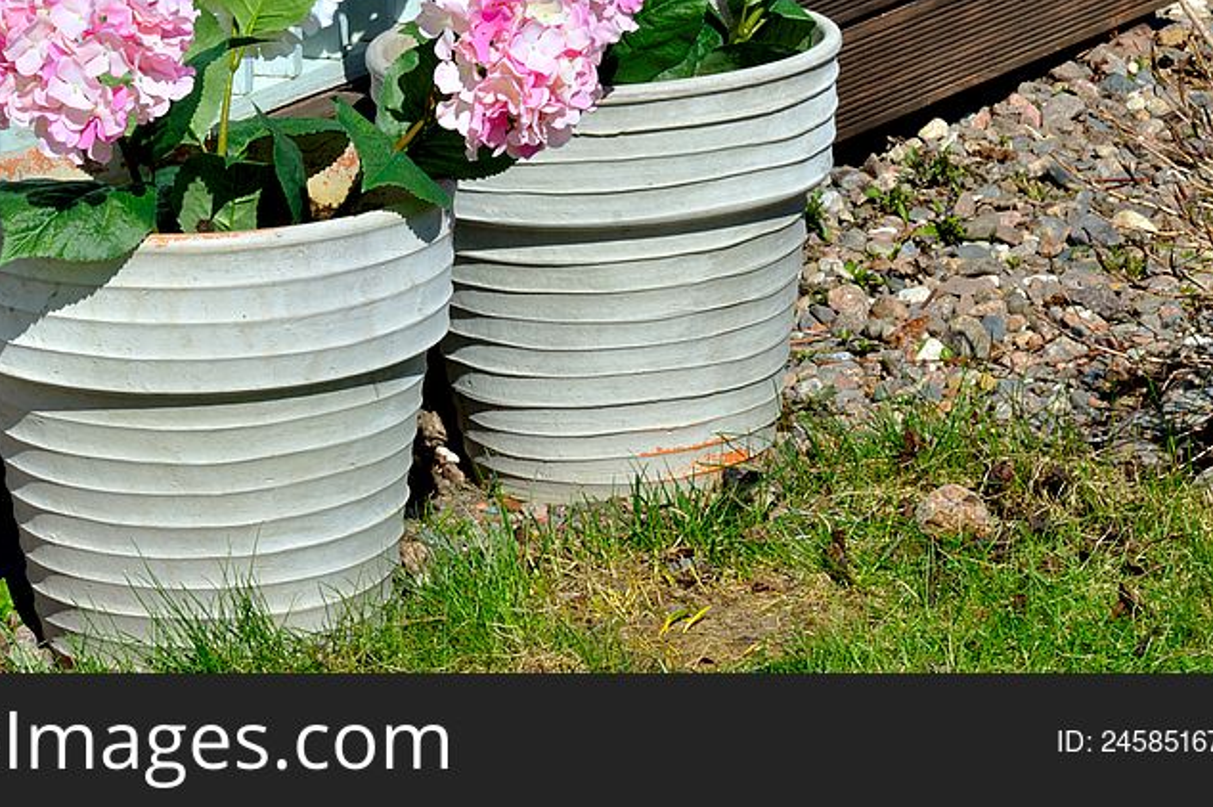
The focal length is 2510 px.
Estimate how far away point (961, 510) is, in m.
3.387
